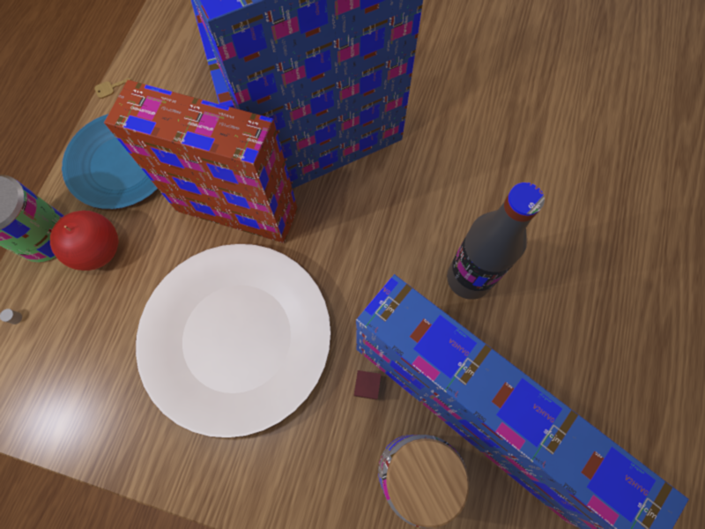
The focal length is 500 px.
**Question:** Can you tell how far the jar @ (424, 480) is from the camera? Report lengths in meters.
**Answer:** 0.451

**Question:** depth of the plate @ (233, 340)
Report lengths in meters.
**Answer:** 0.622

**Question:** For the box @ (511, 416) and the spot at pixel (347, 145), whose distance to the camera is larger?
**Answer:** spot at pixel (347, 145)

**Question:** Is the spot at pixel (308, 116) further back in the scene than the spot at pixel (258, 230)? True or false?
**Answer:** false

